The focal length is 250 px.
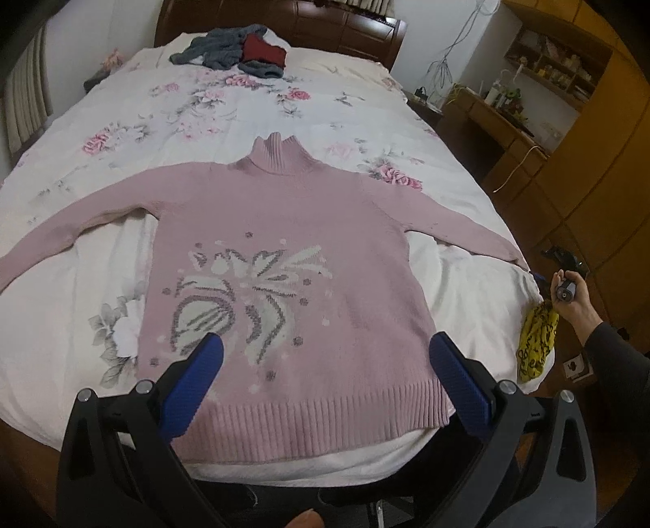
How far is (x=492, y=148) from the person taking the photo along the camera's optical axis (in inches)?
56.17

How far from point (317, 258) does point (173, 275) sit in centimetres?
21.7

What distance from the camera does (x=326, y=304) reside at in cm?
34.3

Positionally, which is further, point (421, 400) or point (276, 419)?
point (421, 400)

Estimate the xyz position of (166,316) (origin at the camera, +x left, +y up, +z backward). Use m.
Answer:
(0.201, -0.061, -0.266)

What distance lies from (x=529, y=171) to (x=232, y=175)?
5.617 feet

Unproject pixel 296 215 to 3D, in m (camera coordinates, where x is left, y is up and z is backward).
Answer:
(0.051, 0.090, -0.428)

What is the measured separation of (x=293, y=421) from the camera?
0.251m

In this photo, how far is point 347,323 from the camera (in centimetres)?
33.5

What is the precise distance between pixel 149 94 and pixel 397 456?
47.11 inches

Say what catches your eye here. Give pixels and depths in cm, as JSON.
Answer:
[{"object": "bed", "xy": [228, 106], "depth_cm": 62.0}, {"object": "pink sweater", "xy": [280, 252], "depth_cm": 37.5}]

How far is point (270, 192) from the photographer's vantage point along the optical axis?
17.83 inches

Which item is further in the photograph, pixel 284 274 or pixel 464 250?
pixel 464 250

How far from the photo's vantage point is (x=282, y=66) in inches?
35.51

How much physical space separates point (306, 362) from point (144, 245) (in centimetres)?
29.3

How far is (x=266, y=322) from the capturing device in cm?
30.6

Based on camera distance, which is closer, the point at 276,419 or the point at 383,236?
the point at 276,419

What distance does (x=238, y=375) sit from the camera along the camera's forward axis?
10.31 inches
